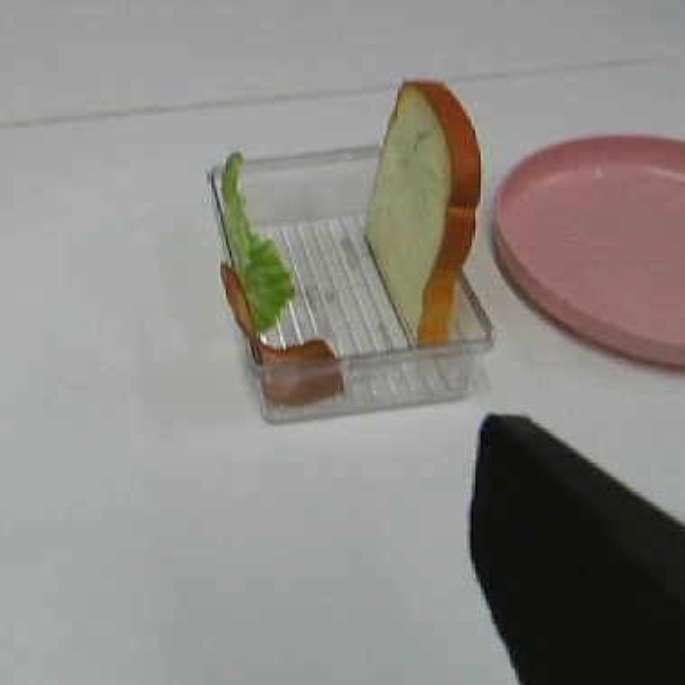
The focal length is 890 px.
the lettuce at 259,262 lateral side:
right
